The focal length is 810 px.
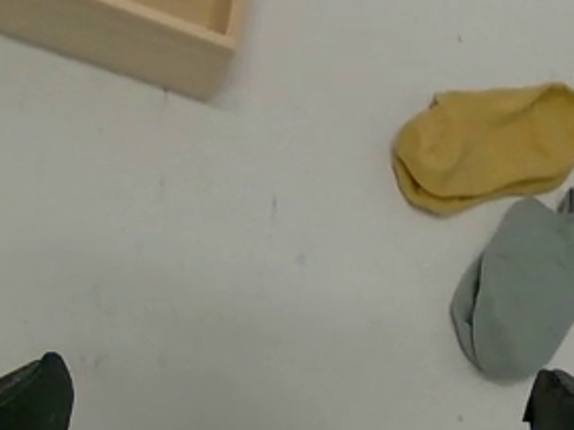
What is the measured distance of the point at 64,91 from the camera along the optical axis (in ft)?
1.437

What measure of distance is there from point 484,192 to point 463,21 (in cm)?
14.1

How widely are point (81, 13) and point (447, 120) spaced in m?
0.228

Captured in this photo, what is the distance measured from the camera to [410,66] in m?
0.542

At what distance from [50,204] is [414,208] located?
0.706 ft

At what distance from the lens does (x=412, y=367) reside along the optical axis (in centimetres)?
45.4

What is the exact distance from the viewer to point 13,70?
431mm

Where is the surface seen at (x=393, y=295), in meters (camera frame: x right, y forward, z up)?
(0.063, 0.468, -0.047)

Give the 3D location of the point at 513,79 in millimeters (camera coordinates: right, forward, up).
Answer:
(162, 577, 96)

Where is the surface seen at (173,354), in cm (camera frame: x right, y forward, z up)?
(-5.7, 40.4, -7.1)

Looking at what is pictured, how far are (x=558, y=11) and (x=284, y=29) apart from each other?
0.804ft

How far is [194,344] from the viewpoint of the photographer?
0.411 metres

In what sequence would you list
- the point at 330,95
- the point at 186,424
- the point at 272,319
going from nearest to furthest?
1. the point at 186,424
2. the point at 272,319
3. the point at 330,95

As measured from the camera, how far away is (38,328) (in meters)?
0.385

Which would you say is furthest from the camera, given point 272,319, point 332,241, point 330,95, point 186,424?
point 330,95

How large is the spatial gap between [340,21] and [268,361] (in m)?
0.235

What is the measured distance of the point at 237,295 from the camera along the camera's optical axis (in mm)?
430

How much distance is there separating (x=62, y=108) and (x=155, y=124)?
0.049m

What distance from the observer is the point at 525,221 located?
513mm

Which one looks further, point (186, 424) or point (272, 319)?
point (272, 319)

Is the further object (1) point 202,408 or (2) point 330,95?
(2) point 330,95

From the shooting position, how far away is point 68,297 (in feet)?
1.299

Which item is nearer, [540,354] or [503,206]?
[540,354]
